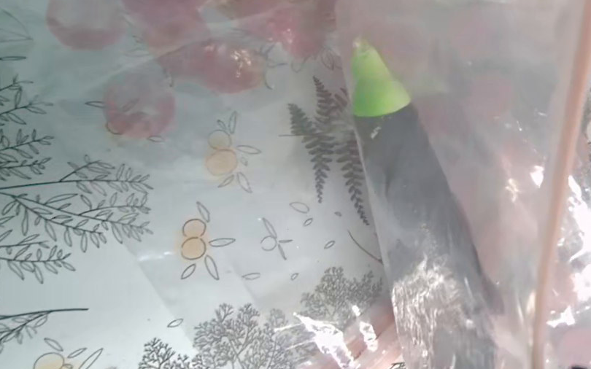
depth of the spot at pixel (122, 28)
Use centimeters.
24.4 centimetres

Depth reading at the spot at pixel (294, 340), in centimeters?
25.4 centimetres

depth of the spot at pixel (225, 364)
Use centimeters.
24.6 centimetres

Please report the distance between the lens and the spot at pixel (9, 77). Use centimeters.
23.3 centimetres

